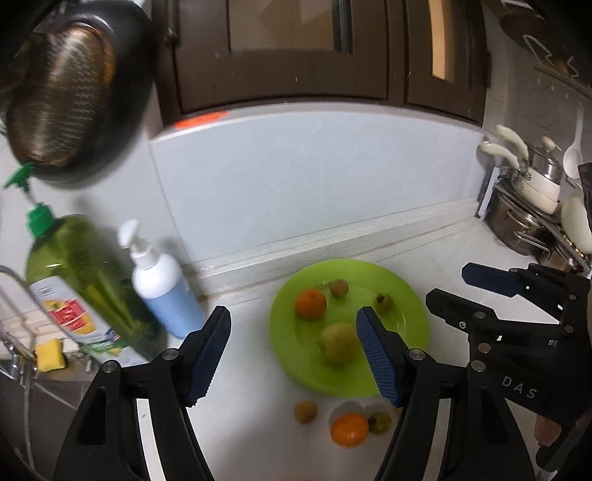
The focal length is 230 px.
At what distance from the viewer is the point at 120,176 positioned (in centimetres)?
20.3

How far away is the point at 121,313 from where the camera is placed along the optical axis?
0.628ft

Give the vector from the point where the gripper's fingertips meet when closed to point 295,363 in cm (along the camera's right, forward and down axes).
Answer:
(0.3, 12.0, 10.0)

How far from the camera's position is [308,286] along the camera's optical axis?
0.344 meters

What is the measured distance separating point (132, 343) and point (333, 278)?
1.003 ft

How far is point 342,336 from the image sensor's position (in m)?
0.240

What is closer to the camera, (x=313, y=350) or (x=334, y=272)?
(x=313, y=350)

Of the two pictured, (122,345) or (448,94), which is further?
(448,94)

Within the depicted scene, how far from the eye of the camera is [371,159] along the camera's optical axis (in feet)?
1.026

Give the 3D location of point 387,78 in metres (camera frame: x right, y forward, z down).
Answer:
(0.166, 0.291, -0.308)

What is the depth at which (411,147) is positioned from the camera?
319 millimetres

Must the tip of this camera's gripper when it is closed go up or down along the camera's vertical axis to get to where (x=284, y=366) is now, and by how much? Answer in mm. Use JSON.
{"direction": "down", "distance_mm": 101}

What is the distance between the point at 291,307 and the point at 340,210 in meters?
0.170

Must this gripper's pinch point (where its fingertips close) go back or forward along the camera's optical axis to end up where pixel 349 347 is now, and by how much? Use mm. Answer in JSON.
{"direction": "forward", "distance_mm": 107}

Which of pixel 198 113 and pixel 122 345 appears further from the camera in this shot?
pixel 198 113

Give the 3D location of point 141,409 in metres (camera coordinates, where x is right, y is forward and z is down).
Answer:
(-0.205, 0.199, 0.213)

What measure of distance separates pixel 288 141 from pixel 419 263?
323mm

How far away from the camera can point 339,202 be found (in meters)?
0.346

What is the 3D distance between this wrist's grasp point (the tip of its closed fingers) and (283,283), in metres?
0.242

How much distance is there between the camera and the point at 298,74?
0.259m

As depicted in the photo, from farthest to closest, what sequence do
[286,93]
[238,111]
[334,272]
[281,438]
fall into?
[334,272] → [286,93] → [238,111] → [281,438]

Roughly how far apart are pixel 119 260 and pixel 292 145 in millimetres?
256

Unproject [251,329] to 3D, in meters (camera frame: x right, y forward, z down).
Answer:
(-0.059, 0.306, 0.111)

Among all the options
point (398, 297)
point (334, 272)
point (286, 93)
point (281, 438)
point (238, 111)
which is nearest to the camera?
point (281, 438)

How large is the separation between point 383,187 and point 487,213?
17.06 inches

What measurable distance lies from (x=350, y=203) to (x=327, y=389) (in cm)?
27.5

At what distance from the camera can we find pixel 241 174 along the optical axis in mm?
266
